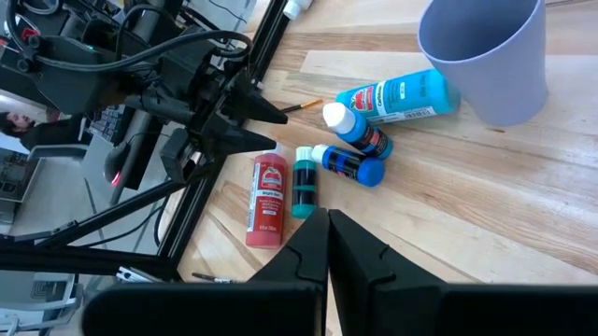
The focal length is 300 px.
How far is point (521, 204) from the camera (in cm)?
26.3
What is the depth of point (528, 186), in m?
0.264
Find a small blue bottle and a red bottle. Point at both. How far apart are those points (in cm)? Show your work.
Small blue bottle: pixel (348, 122), depth ~ 30.9 cm
Red bottle: pixel (266, 202), depth ~ 43.1 cm
Gap across the image ~ 13.4 cm
Depth gap = 43.1 - 30.9 = 12.2 cm
Total distance = sqrt(gap across the image**2 + depth gap**2) = sqrt(13.4**2 + 12.2**2) = 18.1 cm
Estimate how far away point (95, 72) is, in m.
0.259
